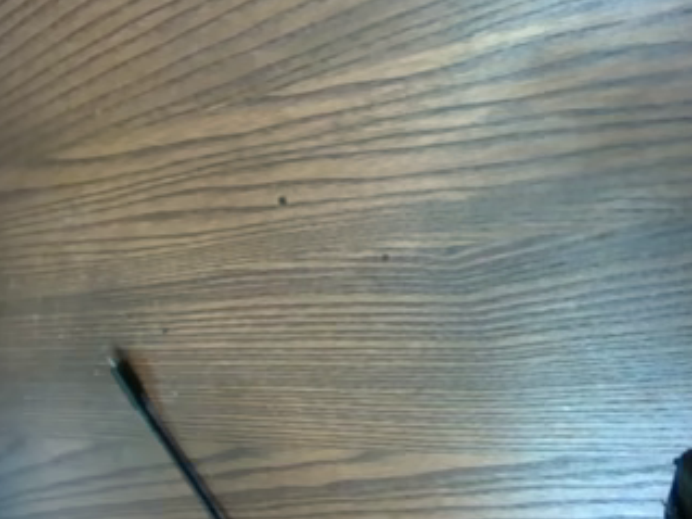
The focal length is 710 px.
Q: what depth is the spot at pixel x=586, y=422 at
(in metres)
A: 0.268 m, roughly.
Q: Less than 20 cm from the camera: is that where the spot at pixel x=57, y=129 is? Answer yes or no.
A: No
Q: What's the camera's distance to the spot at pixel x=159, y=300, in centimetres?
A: Estimated at 34.4 cm.
